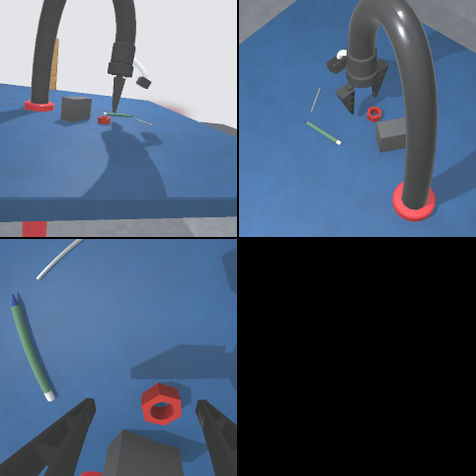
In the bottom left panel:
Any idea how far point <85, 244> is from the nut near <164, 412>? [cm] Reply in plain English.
A straight line from point <85, 244> to the nut near <164, 412> would be 15.5 cm long.
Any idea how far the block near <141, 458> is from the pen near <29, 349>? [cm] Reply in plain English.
A straight line from the block near <141, 458> to the pen near <29, 349> would be 14.9 cm long.
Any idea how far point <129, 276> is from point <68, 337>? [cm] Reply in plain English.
A straight line from point <129, 276> to point <68, 337> would be 6.9 cm long.
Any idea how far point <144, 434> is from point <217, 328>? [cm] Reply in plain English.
A straight line from point <144, 434> to point <217, 328> would be 13.2 cm long.
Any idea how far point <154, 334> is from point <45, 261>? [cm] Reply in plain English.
A straight line from point <154, 334> to point <45, 261> would be 10.8 cm long.
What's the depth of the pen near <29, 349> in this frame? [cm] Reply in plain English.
Along the camera's viewing axis, the pen near <29, 349> is 13.1 cm out.
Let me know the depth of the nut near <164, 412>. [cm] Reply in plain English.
In camera coordinates, the nut near <164, 412> has a depth of 13.4 cm.
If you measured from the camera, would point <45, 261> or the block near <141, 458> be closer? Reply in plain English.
Of point <45, 261> and the block near <141, 458>, nearest the camera position is point <45, 261>.
